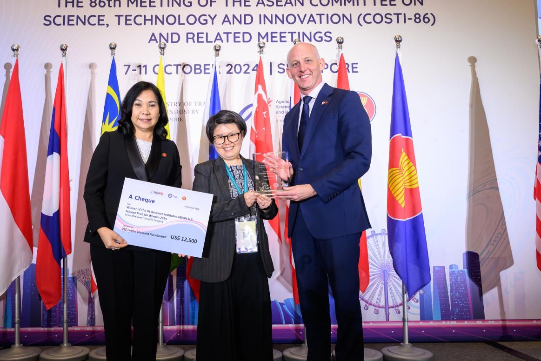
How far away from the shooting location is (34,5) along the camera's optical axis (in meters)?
3.82

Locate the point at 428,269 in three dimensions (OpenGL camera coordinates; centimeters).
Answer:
(116, -66, -337)

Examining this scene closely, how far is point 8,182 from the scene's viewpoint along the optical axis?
128 inches

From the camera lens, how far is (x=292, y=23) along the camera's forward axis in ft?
13.2

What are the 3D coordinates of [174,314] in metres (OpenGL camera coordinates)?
(-0.83, -1.15, -3.75)

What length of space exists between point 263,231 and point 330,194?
388mm

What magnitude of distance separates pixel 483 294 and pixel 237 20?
10.5ft

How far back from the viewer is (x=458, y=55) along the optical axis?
411 centimetres

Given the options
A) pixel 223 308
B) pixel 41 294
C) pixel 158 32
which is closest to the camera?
pixel 223 308

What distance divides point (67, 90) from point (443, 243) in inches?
138

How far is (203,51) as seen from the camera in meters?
3.93

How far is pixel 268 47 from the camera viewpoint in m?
3.97

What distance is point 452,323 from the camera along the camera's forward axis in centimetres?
388

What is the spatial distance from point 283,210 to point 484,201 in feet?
5.68

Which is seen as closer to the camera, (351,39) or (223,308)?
(223,308)

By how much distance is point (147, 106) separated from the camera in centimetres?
222

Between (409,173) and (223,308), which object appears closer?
(223,308)

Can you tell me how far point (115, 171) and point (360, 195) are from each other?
125 centimetres

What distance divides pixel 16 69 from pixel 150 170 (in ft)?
6.77

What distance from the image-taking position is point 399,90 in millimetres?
3527

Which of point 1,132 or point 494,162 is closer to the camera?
point 1,132

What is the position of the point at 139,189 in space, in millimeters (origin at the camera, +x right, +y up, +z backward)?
(-600, -39, -2002)

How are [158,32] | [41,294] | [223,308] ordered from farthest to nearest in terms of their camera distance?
[158,32] > [41,294] > [223,308]
